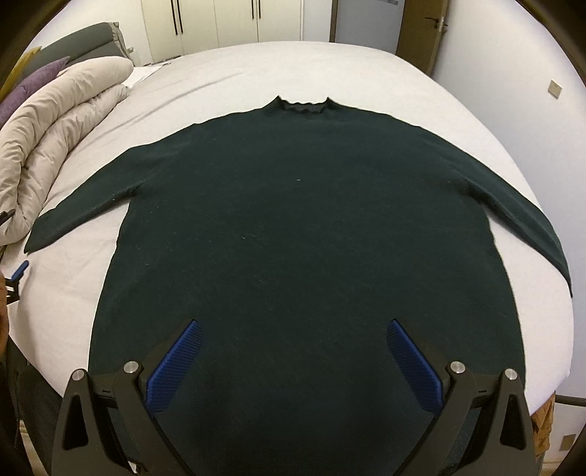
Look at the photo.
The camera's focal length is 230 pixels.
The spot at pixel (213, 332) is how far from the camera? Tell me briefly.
Close to 15.6 centimetres.
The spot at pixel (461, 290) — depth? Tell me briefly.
Roughly 16.5 centimetres.
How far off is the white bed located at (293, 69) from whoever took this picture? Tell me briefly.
It's 49.6 centimetres away.
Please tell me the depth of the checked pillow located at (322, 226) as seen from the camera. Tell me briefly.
I can't tell, because I don't see any checked pillow.
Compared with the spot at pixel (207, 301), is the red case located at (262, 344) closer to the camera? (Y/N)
I can't find the red case in this picture.
